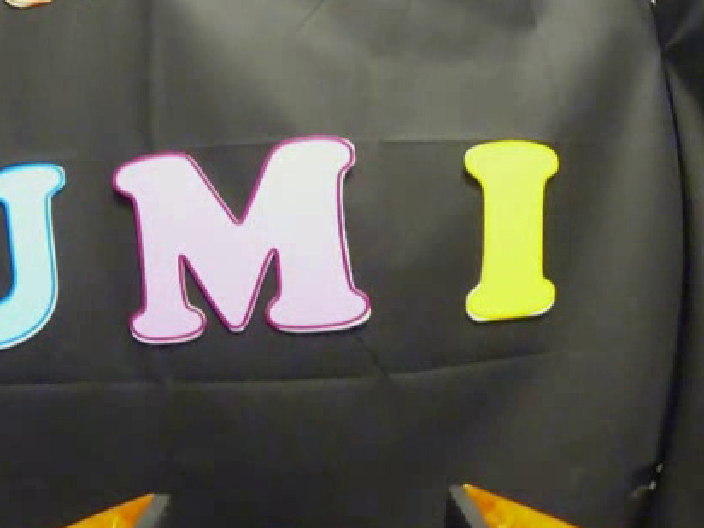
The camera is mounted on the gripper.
[INFO] camera-to-spot at (393, 156) distance: 797mm
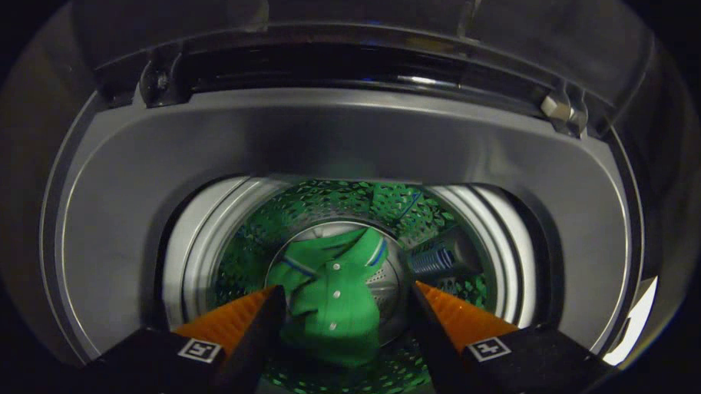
[INFO] camera-to-spot at (469, 340) distance: 81mm
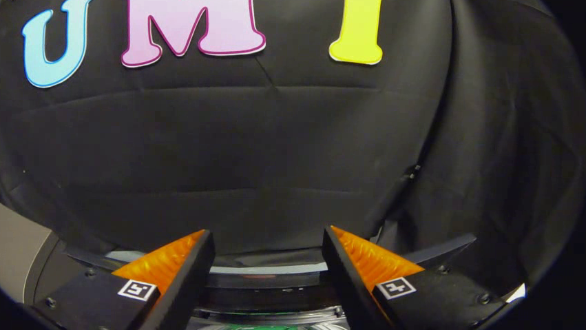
[INFO] camera-to-spot at (400, 249) distance: 837mm
